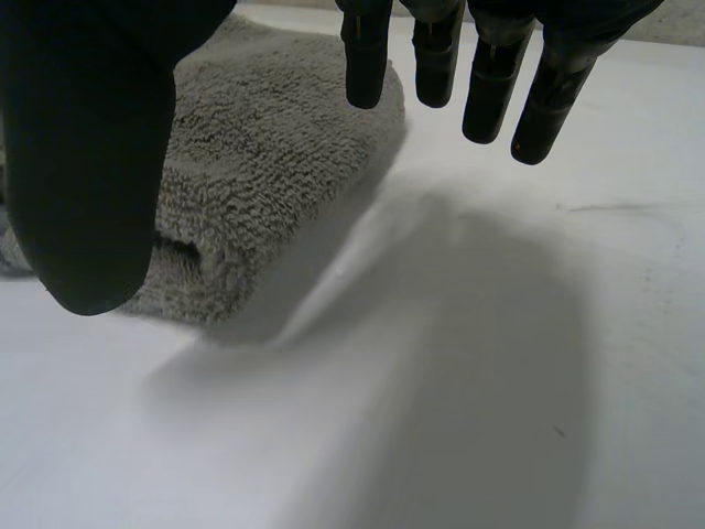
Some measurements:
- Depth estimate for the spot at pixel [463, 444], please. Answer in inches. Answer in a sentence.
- Relative to the camera, the spot at pixel [463, 444] sits at a depth of 4.6in.
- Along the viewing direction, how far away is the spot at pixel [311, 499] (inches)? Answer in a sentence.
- Along the camera's viewing axis, the spot at pixel [311, 499] is 4.4in out.
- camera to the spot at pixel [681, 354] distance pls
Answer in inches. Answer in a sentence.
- The estimated depth of the spot at pixel [681, 354] from the camera is 5.3in.
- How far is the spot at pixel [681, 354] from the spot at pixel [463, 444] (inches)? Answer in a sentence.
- The distance from the spot at pixel [681, 354] to the spot at pixel [463, 444] is 3.1in.
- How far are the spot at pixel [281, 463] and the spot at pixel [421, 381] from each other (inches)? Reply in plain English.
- Straight-line distance, the spot at pixel [281, 463] to the spot at pixel [421, 381]: 1.8in.
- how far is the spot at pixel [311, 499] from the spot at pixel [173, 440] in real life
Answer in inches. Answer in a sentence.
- The segment joining the spot at pixel [173, 440] and the spot at pixel [311, 499] has a length of 1.8in.
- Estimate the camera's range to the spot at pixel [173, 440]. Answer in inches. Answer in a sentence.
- Measured from the camera, the spot at pixel [173, 440] is 5.0in away.
